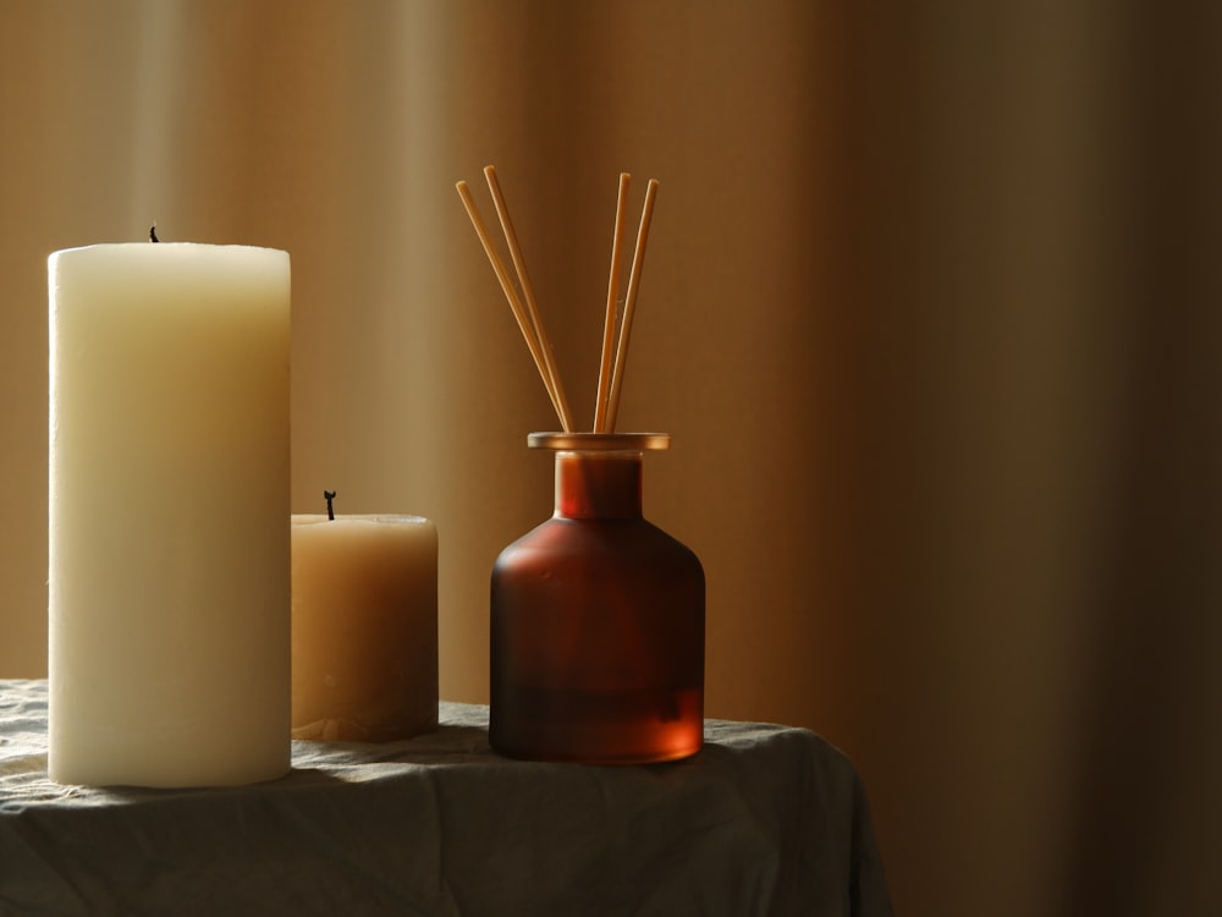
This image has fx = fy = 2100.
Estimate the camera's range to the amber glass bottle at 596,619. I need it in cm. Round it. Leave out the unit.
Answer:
63
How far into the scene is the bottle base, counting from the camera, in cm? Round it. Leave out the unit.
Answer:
64
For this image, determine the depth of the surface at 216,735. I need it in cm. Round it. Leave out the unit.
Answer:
61
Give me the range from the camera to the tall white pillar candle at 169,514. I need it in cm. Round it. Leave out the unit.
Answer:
60
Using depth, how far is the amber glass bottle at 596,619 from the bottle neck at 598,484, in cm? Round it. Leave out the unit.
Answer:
5
